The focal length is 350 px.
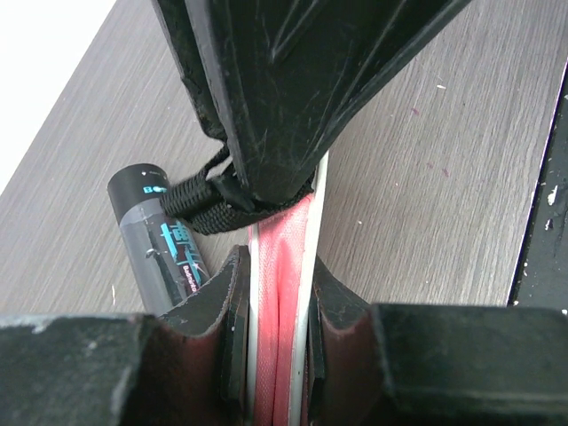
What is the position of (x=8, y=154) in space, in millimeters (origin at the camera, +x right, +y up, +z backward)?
(-461, 100, -575)

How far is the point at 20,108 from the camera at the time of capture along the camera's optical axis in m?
0.58

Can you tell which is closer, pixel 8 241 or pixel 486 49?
pixel 486 49

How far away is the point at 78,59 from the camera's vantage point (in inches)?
24.22

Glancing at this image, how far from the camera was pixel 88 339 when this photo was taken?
3.3 cm

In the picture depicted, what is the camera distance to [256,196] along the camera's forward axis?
87 millimetres

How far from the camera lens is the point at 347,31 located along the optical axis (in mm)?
67

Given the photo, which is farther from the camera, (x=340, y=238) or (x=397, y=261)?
(x=340, y=238)

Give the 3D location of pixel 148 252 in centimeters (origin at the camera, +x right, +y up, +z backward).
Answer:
(-12.6, -3.5, -32.0)

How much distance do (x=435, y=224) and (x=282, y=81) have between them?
0.27m

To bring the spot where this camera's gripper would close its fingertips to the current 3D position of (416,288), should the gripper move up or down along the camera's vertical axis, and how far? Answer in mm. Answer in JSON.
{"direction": "down", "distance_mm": 43}

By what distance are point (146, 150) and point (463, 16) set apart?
1.328 feet

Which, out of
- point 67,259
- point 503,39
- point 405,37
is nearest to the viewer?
point 405,37

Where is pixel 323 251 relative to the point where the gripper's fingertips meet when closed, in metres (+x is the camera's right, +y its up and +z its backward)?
(0.040, -0.016, -0.178)

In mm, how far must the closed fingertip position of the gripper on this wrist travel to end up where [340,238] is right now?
186

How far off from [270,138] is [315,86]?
0.55 inches

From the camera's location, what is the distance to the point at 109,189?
374 millimetres

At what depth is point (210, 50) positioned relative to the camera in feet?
0.20

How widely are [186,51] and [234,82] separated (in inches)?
1.45

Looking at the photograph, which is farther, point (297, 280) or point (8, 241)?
point (8, 241)

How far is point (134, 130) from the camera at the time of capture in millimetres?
489

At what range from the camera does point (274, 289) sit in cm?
9.3

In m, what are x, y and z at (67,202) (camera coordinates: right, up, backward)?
(-0.307, 0.017, -0.488)

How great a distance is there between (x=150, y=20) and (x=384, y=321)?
0.67m

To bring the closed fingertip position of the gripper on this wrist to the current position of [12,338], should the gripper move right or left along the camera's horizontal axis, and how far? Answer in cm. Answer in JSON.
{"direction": "left", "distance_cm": 2.2}

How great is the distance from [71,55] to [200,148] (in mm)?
395

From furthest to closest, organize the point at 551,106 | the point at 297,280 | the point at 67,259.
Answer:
the point at 67,259 → the point at 551,106 → the point at 297,280
